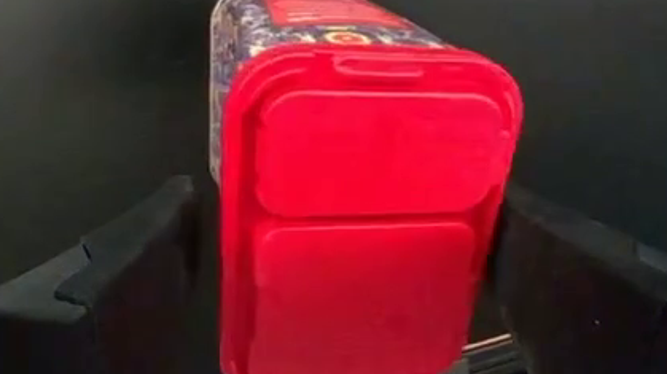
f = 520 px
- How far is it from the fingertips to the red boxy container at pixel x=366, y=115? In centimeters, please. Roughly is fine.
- roughly 4 cm
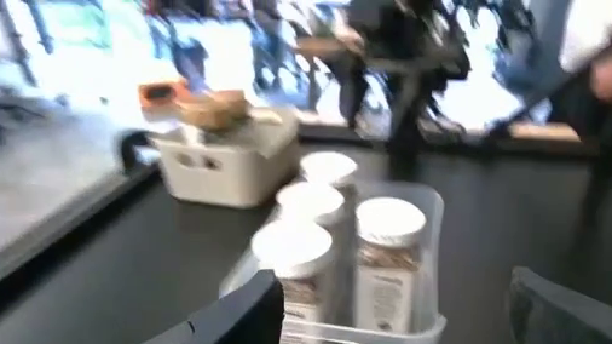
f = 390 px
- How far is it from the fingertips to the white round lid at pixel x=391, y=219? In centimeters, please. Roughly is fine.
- roughly 18 cm
